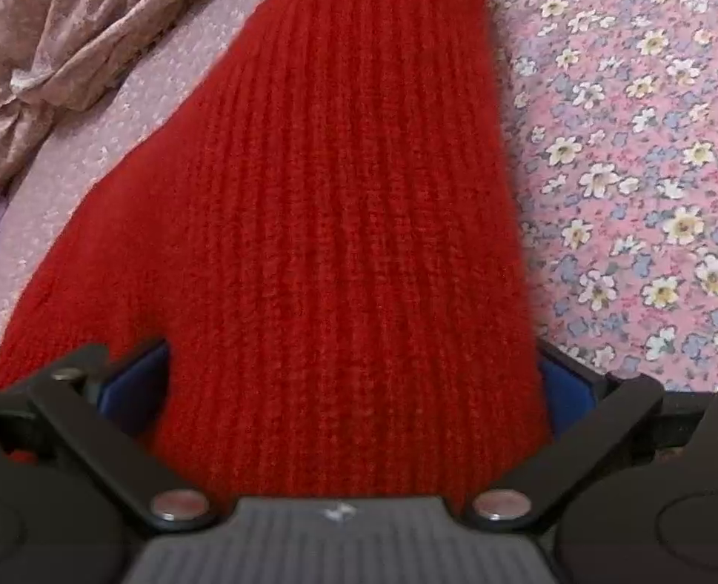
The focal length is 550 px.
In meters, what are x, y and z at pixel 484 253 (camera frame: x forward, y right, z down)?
(0.111, 0.026, -0.008)

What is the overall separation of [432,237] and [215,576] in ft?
0.25

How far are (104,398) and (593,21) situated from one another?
0.640 ft

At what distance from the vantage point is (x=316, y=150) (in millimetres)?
118

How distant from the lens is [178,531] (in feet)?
0.18

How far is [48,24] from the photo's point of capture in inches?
16.66

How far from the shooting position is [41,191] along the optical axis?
1.805ft

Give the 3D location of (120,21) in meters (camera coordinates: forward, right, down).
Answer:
(0.421, -0.218, -0.239)

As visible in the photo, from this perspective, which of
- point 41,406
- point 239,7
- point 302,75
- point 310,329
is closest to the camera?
point 41,406

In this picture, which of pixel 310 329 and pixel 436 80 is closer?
pixel 310 329

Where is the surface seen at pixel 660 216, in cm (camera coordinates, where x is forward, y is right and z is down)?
(13.8, 8.5, -1.9)

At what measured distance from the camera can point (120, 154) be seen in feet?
1.37

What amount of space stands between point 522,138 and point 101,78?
1.558 feet

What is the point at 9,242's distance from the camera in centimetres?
57.0

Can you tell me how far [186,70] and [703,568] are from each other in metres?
0.44

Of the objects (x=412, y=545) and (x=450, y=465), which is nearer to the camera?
(x=412, y=545)

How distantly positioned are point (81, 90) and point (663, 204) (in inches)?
22.05

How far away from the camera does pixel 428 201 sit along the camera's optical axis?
11.5cm

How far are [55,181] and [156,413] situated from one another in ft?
1.75

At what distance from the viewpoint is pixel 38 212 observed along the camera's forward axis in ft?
1.74

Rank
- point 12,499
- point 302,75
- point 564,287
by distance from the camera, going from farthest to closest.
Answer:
1. point 564,287
2. point 302,75
3. point 12,499

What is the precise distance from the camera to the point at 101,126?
0.49m

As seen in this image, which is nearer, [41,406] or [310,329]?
[41,406]
